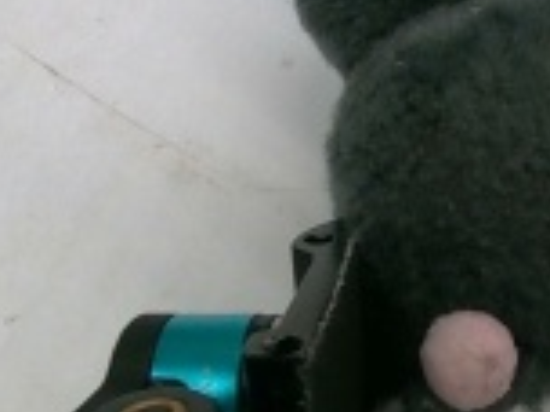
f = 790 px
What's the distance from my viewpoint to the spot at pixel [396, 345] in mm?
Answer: Close to 81 millimetres.
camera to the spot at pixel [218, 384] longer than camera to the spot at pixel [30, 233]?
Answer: No.
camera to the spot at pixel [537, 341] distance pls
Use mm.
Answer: The spot at pixel [537, 341] sits about 72 millimetres away.
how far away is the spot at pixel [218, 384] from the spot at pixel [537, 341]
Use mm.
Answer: Roughly 31 millimetres.
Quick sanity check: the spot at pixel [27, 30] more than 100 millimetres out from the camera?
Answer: Yes.
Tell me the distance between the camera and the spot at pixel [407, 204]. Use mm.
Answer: It's roughly 80 millimetres from the lens.
